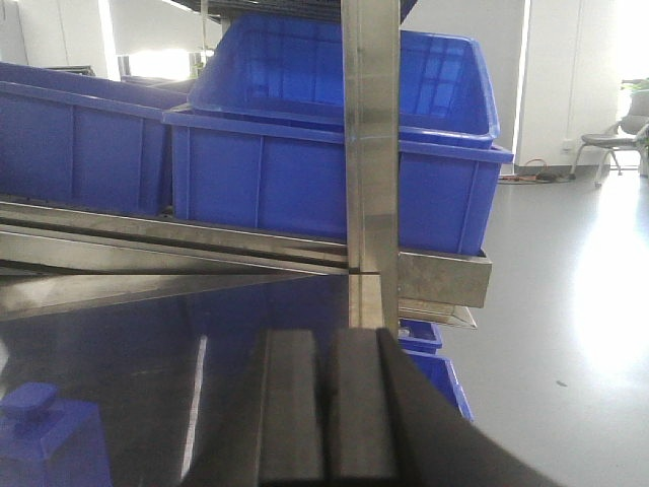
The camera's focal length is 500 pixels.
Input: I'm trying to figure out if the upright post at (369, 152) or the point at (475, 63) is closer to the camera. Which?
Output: upright post at (369, 152)
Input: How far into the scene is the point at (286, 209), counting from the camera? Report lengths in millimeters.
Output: 700
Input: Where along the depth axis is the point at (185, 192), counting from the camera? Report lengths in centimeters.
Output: 70
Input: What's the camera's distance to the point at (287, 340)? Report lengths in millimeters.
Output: 108
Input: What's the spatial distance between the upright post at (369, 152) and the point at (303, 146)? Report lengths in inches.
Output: 5
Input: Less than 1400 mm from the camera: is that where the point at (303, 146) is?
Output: Yes.
